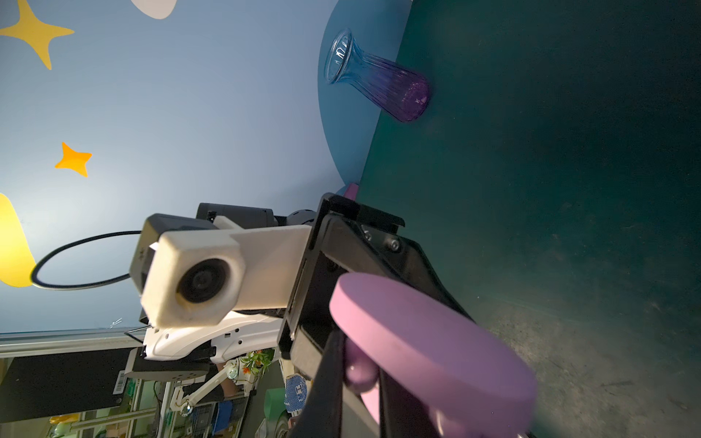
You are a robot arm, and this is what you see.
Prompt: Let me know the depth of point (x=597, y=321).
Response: 27.1 cm.

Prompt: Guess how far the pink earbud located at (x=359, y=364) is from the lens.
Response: 7.8 cm.

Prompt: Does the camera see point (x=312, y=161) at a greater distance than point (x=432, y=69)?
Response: Yes.

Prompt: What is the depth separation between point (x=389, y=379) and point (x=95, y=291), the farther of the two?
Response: 47.4 cm.

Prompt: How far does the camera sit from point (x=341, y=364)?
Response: 7.7 cm.

